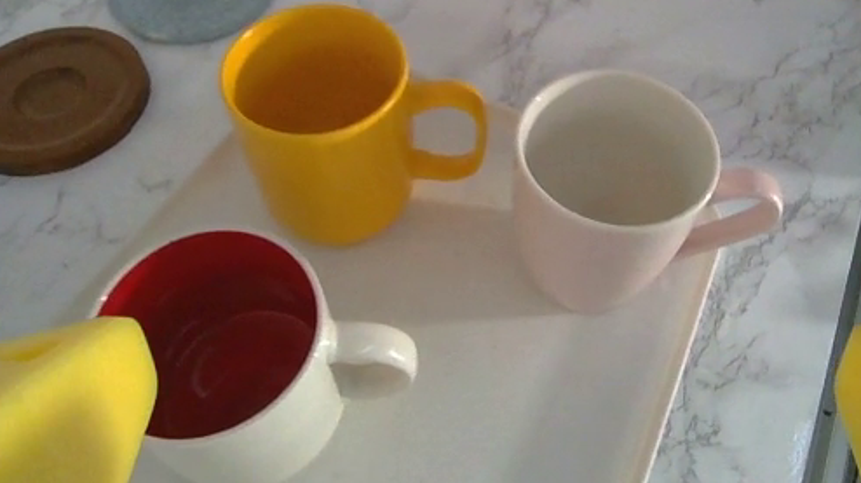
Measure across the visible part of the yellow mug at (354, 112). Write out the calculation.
True span ~ 11.0 cm
Opposite edges: (301, 6), (402, 208)
Span in pixels = sqrt((402 - 301)**2 + (208 - 6)**2) = 226 px
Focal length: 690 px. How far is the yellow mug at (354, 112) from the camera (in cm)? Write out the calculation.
Distance = focal length * true span / span in pixels = 690 * 11.0 / 226 = 33.6 cm
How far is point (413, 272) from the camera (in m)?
0.35
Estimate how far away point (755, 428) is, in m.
0.31
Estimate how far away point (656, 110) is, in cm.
29.5
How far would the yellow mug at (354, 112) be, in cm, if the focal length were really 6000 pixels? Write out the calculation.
Distance = focal length * true span / span in pixels = 6000 * 11.0 / 226 = 292.0 cm
